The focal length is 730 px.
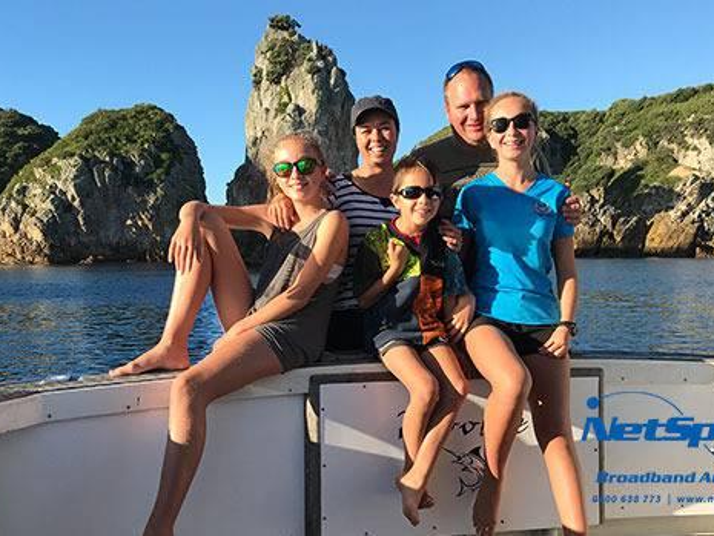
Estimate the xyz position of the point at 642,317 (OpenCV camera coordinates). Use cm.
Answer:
(1381, 237, 3509)

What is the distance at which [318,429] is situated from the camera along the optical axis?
10.1 feet

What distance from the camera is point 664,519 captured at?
3.54 meters

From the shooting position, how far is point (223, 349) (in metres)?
2.90

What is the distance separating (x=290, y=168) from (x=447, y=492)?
1603 millimetres

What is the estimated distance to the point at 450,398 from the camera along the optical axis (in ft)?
9.78

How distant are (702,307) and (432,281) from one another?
40.9m

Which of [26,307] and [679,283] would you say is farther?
[679,283]

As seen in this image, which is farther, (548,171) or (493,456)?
(548,171)

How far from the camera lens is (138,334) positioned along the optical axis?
31.8 meters

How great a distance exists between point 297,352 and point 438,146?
148 cm

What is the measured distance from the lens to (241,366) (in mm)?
2892

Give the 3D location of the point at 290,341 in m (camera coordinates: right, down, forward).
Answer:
(-0.28, 0.31, 3.05)

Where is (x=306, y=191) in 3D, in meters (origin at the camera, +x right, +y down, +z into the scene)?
(-0.23, -0.35, 3.28)

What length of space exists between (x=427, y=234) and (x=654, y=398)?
1.41 metres

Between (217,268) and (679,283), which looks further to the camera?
(679,283)

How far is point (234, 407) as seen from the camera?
3.04 m

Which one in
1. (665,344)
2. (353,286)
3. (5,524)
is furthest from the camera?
(665,344)

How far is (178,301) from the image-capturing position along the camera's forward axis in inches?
124

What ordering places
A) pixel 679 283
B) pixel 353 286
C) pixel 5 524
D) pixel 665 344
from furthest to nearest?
pixel 679 283 → pixel 665 344 → pixel 353 286 → pixel 5 524

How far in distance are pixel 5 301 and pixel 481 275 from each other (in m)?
54.1

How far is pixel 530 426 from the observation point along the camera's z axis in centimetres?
326

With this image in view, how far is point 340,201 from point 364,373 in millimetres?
879
